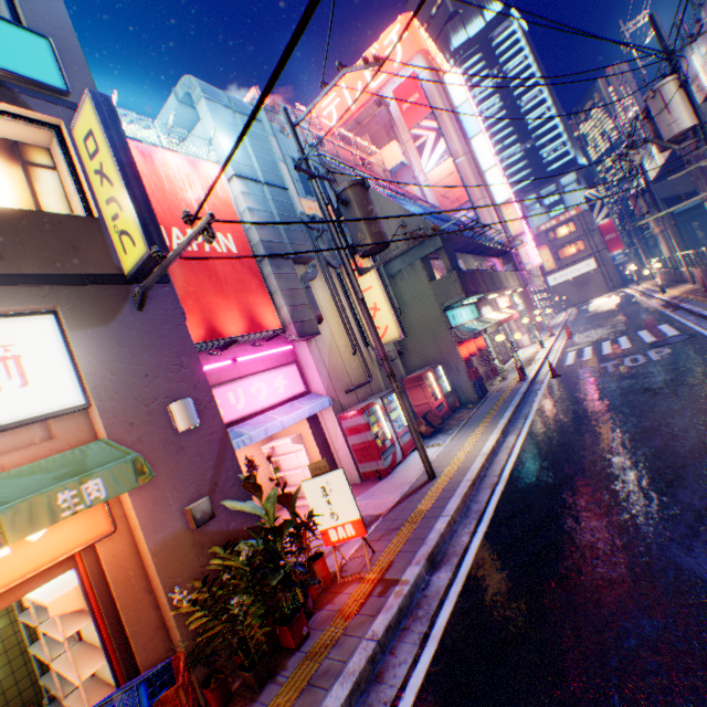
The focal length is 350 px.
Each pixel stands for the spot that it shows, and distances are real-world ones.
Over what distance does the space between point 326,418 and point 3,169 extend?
8.46 meters

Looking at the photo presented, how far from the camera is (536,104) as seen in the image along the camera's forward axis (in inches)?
2864

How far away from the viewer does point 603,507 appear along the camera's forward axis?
5426mm

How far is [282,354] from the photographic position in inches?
414

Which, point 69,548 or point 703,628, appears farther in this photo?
point 69,548

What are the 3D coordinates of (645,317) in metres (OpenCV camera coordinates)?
(16.34, -2.01, 19.77)

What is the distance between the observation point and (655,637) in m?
3.32

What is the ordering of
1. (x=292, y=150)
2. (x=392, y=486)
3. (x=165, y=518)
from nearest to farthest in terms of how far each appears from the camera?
(x=165, y=518) → (x=392, y=486) → (x=292, y=150)

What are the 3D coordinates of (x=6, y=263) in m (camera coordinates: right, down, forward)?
(-4.25, -1.10, 4.32)

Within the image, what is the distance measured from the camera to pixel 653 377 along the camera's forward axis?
33.1 feet

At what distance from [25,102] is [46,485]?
5448 millimetres

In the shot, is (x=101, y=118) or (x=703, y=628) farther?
(x=101, y=118)

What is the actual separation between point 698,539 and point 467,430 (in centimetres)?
718

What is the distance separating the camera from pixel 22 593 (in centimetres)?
384

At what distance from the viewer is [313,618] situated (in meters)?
5.22

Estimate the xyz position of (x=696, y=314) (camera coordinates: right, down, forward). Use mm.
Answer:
(14790, -1691, 15242)

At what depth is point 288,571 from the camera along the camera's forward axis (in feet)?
16.4

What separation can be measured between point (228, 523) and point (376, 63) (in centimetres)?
931

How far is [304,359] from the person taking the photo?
35.6 feet

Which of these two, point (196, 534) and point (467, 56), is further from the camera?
point (467, 56)

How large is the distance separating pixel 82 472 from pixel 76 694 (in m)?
3.54

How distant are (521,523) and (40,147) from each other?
32.5 ft

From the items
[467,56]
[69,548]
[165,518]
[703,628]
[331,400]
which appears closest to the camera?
[703,628]
